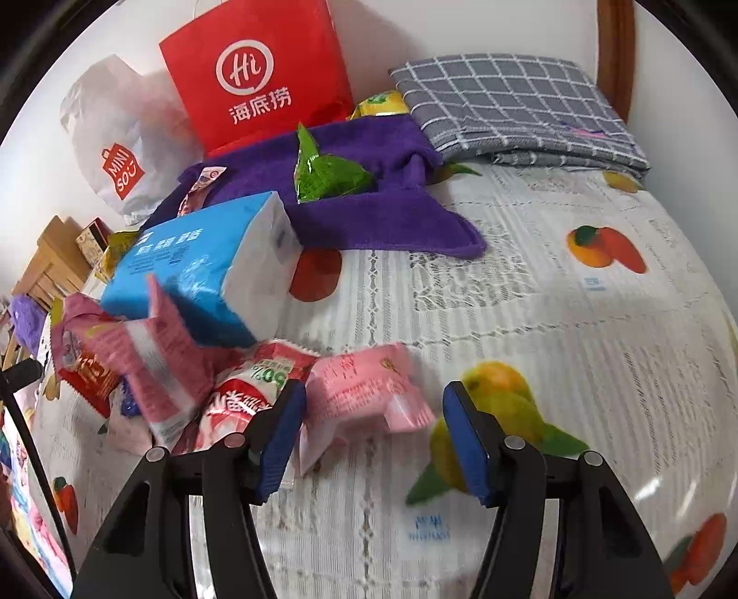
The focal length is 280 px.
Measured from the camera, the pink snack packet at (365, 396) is 10.4 cm away.
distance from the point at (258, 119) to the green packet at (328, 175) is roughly 21.9 cm
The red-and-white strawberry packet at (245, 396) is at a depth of 10.9 cm.
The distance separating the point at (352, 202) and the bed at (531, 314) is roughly 12.9 cm.
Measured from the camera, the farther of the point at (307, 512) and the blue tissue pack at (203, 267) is the blue tissue pack at (203, 267).
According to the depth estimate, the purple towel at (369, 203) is 17.2 cm from the camera.
